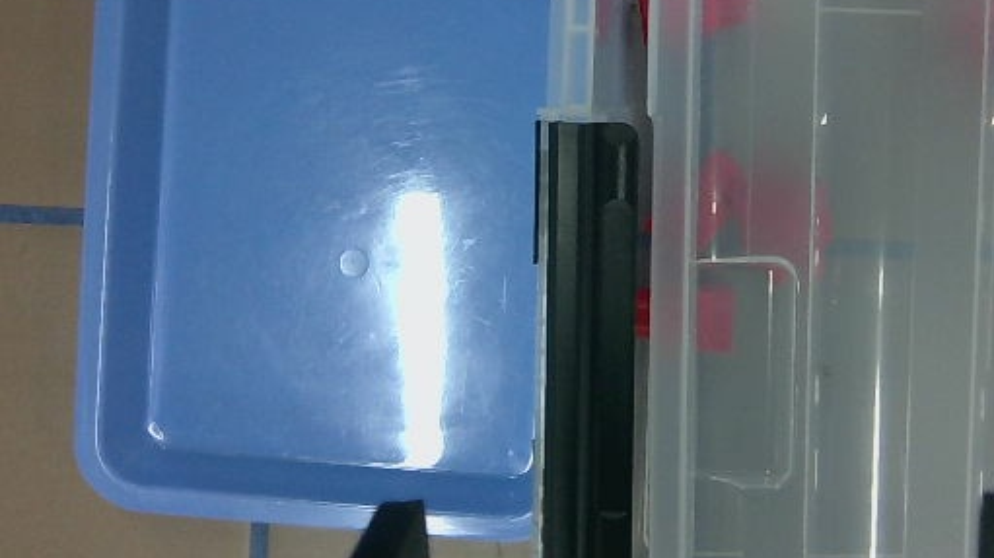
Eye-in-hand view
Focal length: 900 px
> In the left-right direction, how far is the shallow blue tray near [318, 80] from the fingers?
18.2 cm to the left.
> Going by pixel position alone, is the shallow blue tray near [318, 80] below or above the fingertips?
Above.
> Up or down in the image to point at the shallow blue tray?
Up.
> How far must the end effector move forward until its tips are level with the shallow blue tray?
33.7 cm.
